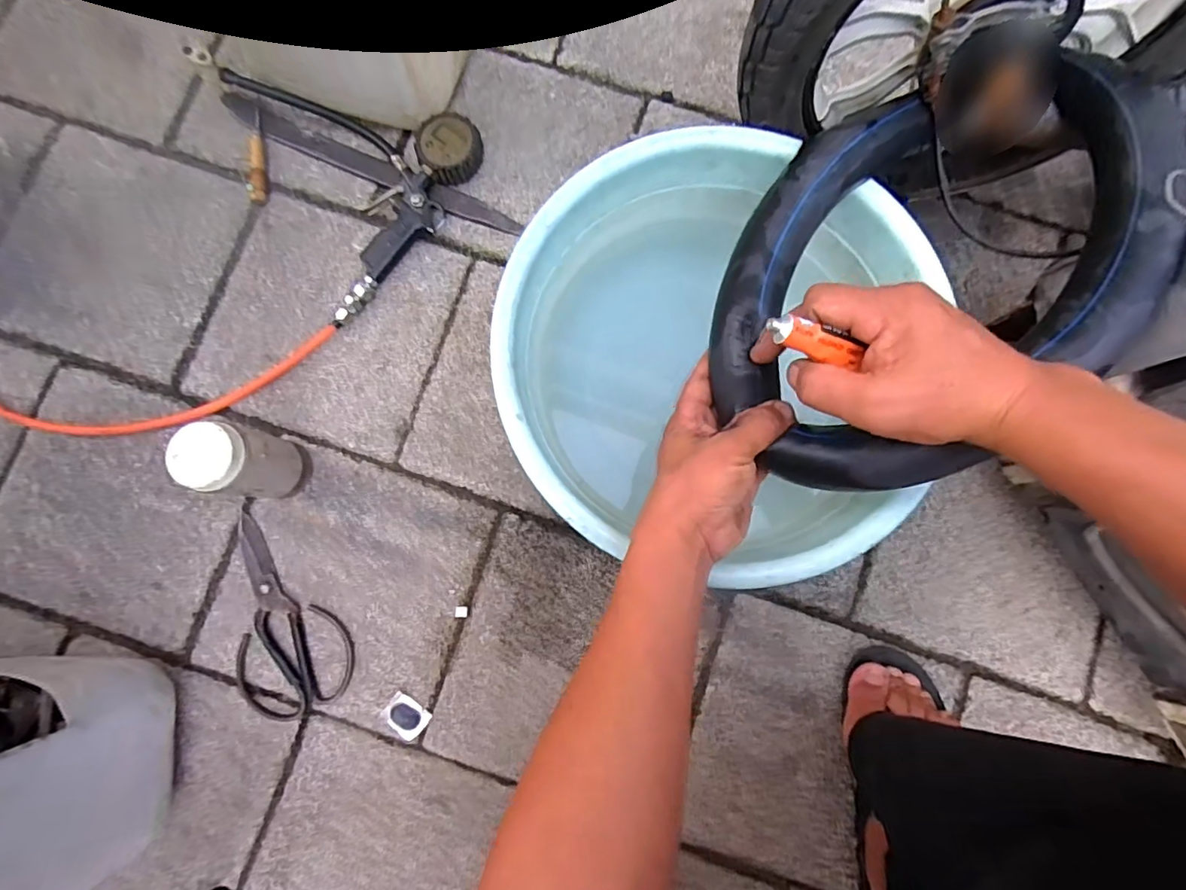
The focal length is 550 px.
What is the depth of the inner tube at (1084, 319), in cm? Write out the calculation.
Edge pixels: (728, 263), (1185, 263)
Actual span ≈ 33.7 cm
Span in the image = 1185 - 728 = 457 px
Distance = focal length × actual span / span in the image = 550 × 33.7 / 457 = 40.6 cm
